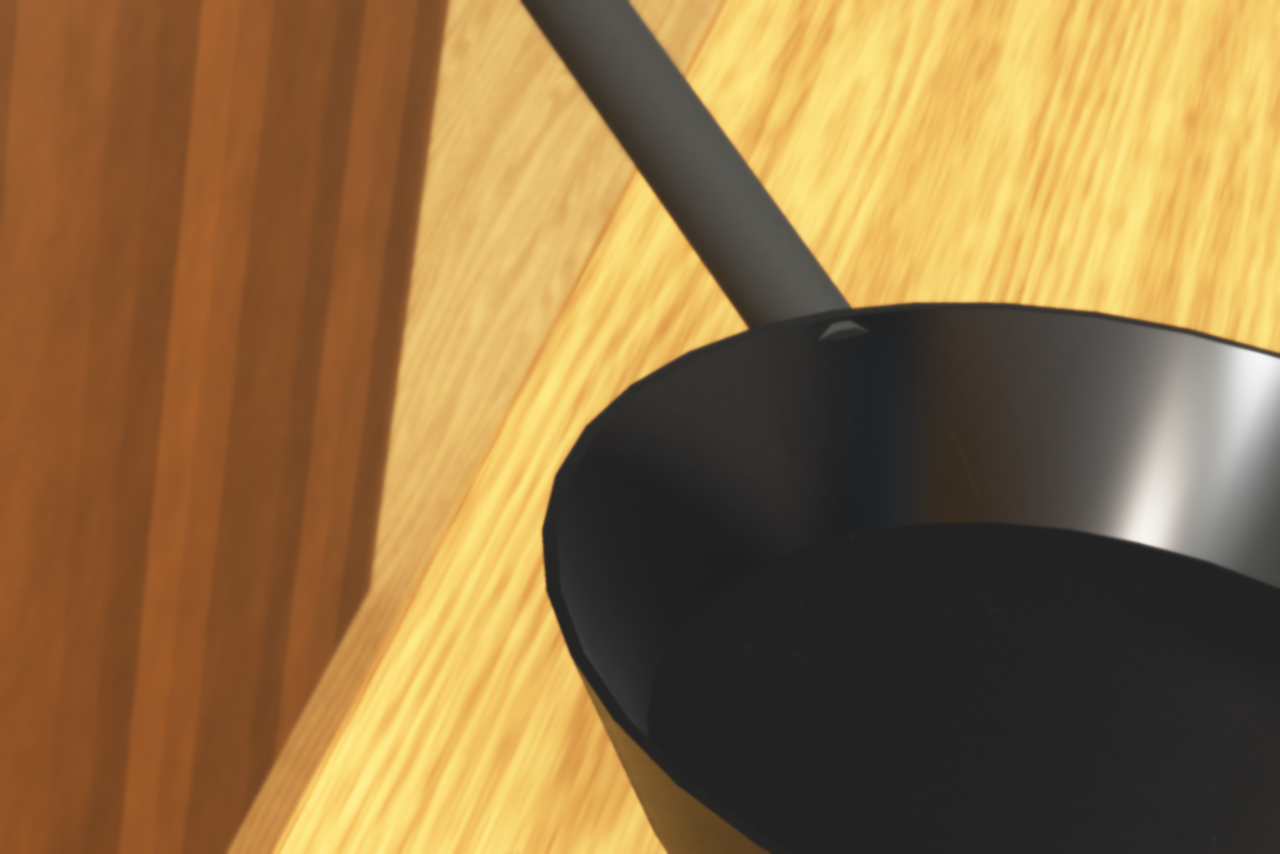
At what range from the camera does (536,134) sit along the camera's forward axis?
116.36 inches

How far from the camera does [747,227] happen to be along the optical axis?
87.3 centimetres

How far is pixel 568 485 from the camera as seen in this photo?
0.780m

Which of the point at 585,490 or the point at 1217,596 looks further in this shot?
the point at 1217,596

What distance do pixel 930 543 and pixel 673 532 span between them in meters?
0.069

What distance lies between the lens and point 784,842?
758 mm

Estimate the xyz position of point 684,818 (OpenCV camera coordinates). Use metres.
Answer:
(0.008, 0.071, 0.712)

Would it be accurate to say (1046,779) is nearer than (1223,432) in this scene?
Yes

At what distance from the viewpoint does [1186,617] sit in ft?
2.781

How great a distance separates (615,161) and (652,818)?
2.208 meters

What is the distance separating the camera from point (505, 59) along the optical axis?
3056 mm

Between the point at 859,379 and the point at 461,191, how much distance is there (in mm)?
2019

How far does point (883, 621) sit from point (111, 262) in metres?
0.848

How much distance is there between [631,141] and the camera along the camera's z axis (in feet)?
2.960

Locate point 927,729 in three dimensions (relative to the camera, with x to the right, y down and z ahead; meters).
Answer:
(0.059, 0.062, 0.797)

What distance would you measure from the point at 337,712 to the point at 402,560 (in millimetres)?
171

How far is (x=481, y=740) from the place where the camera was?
0.779m

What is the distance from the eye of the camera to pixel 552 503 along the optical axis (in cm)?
77.3

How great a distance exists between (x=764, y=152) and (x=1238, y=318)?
0.131m

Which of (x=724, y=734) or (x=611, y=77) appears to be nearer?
(x=724, y=734)

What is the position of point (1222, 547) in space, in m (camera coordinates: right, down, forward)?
(0.129, 0.027, 0.868)
